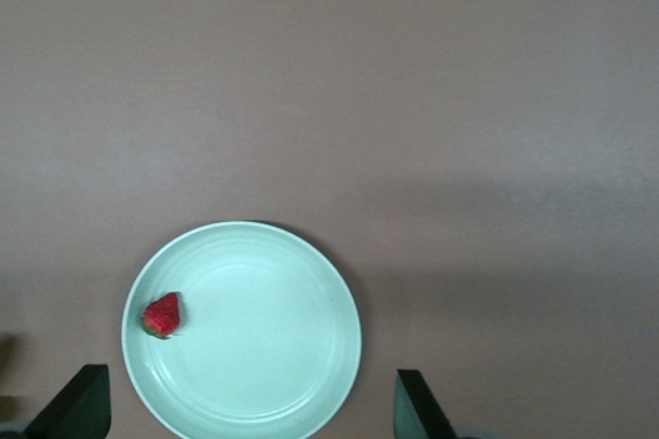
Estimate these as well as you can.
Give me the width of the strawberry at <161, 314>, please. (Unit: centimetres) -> 2.9 cm
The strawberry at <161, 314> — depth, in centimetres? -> 39.8 cm
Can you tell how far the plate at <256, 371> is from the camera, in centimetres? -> 42.1 cm
